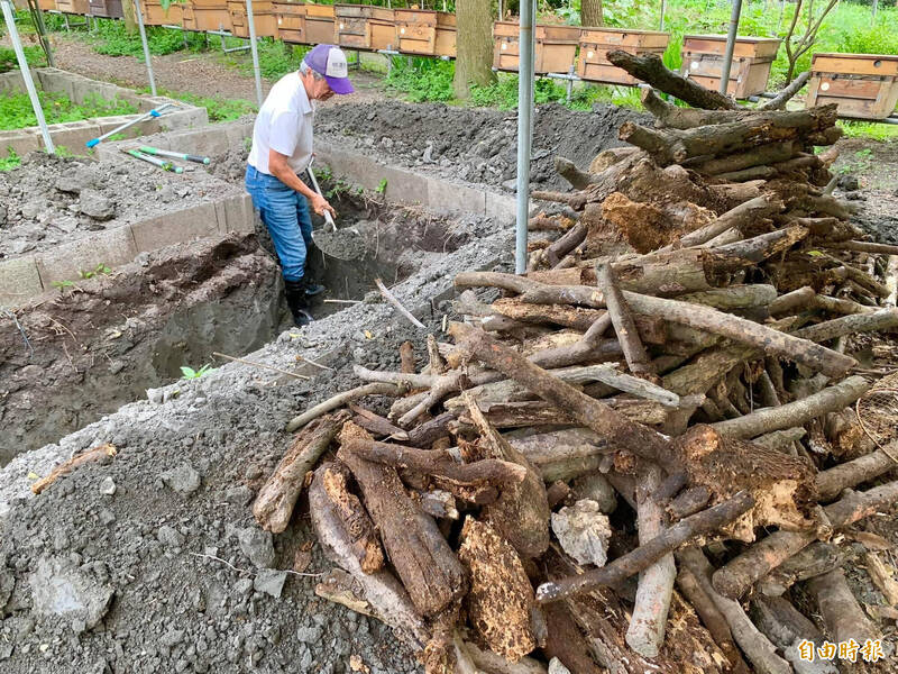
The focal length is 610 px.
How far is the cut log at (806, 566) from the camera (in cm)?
202.9
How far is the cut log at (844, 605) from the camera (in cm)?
199.2
